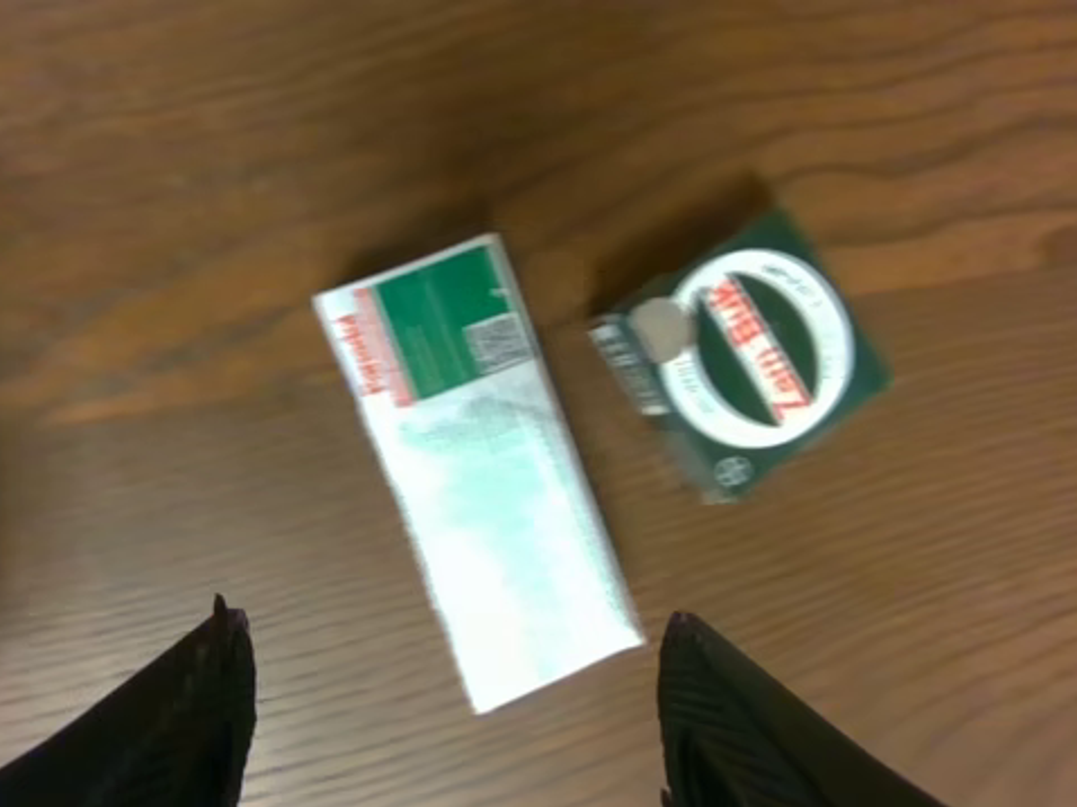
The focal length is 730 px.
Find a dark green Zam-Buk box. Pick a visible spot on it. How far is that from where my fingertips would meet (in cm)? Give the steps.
Where the fingertips would meet: pixel (453, 671), depth: about 9.5 cm
Dark green Zam-Buk box: pixel (735, 348), depth: about 20.4 cm
Forward = object depth - fingertip depth = 20.4 - 9.5 = 10.9 cm
Right of the fingertips: about 7.8 cm
Down from the fingertips: about -5.0 cm
Distance = sqrt(forward^2 + right^2 + down^2) = sqrt(10.9^2 + 7.8^2 + (-5.0)^2) = 14.3 cm
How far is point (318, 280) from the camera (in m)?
0.218
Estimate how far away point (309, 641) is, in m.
0.216
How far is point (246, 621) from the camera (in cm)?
21.4
